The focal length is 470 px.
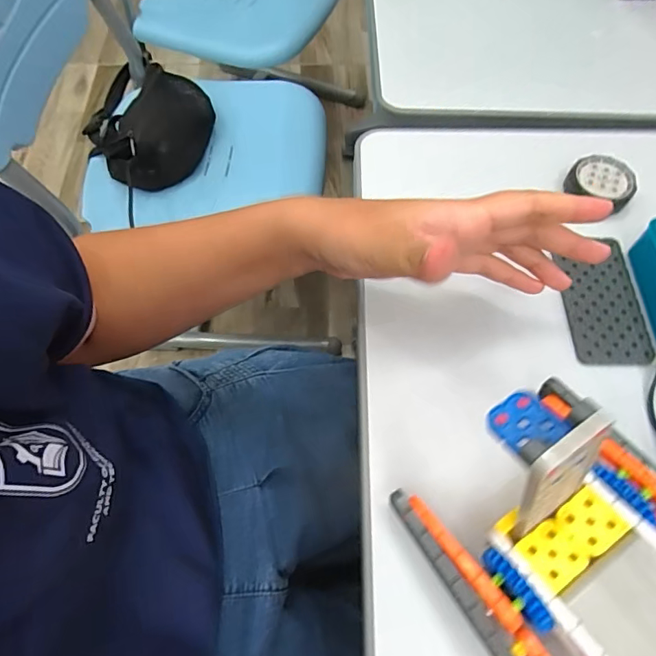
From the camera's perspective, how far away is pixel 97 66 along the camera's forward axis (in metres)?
1.38

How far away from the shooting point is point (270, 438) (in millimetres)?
437

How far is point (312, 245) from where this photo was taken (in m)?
0.26

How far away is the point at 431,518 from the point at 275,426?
0.745 feet

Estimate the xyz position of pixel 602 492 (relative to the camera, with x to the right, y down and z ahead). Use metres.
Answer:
(0.138, 0.082, 0.232)

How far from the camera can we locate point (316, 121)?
34.73 inches

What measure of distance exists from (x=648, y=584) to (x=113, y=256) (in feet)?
1.15

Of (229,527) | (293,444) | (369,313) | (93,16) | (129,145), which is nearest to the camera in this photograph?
(369,313)

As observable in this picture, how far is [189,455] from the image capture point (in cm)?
38.6

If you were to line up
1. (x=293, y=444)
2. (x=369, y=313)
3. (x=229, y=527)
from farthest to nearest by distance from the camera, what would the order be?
(x=293, y=444) → (x=229, y=527) → (x=369, y=313)

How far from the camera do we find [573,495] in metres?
0.23

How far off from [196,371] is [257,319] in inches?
22.13

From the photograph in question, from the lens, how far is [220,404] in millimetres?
450

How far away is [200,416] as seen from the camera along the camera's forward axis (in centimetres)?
43.3

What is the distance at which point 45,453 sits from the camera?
0.20 m

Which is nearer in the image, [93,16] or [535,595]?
[535,595]

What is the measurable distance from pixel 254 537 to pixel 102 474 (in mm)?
204

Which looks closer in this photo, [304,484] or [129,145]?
[304,484]

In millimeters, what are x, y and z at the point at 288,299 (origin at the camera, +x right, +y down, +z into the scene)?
(-85, -62, 1029)

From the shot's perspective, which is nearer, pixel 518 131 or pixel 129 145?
pixel 518 131

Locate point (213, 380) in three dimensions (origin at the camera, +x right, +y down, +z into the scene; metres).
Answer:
(-0.114, 0.053, 0.473)

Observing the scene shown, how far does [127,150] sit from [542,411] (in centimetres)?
70.2

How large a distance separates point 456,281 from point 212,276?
16.7 cm
